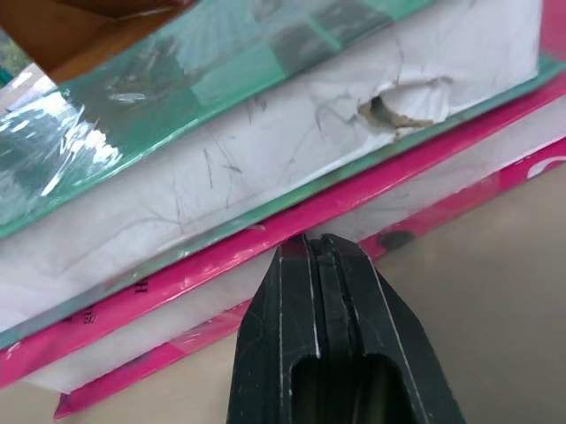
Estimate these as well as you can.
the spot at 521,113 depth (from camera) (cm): 8.0
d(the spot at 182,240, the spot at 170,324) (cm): 3.8
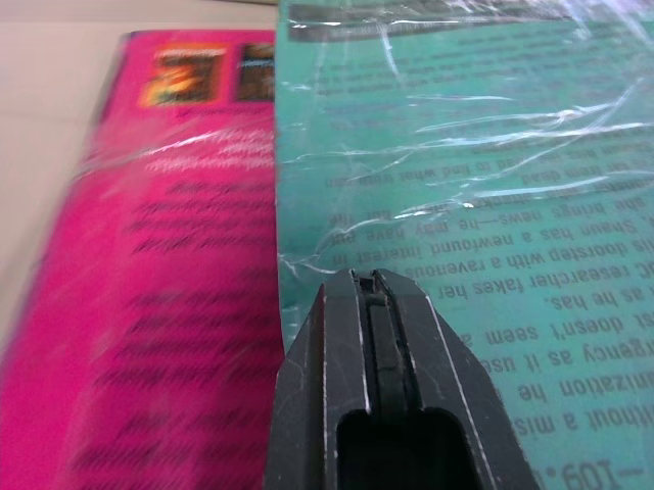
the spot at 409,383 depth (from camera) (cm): 6.3
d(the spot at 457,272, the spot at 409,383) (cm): 5.1
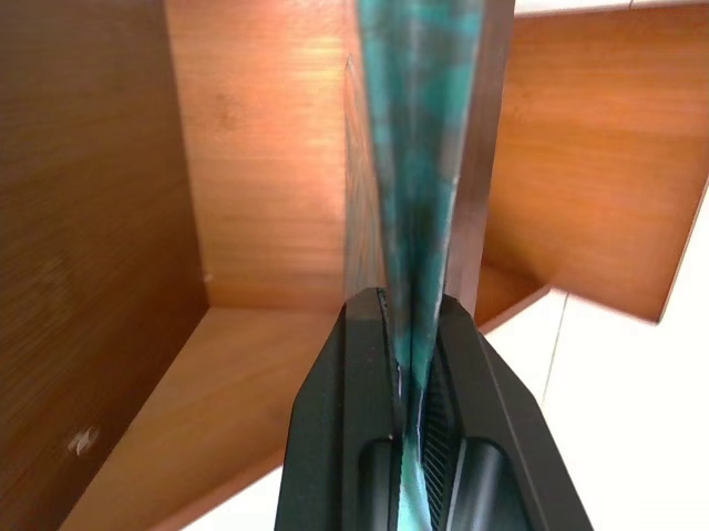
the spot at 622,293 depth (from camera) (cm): 26.4
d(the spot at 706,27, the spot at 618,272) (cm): 13.1
